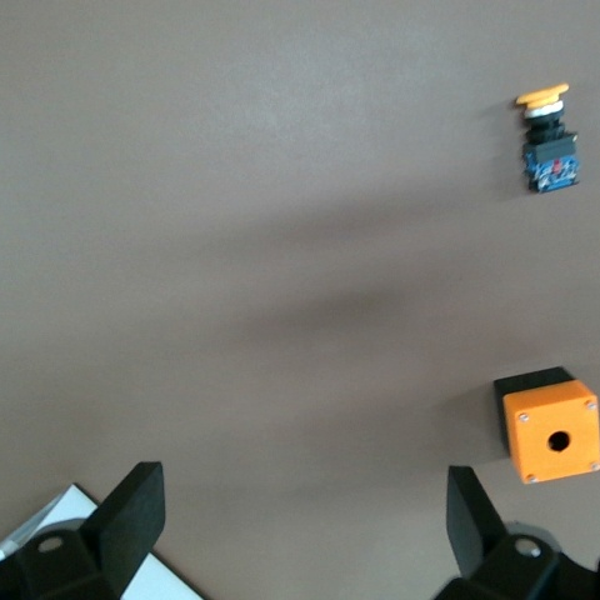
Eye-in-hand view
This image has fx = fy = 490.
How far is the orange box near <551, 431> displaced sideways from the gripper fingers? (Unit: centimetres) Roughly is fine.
20 centimetres right.
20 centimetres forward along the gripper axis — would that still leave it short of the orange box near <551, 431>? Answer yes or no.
Yes.
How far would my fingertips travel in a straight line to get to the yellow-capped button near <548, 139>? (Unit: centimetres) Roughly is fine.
34 centimetres.
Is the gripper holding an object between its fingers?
No, there is nothing held between the gripper's fingers.
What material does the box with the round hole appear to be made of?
It appears to be made of plastic.
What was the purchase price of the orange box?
Cannot be determined from the photo.
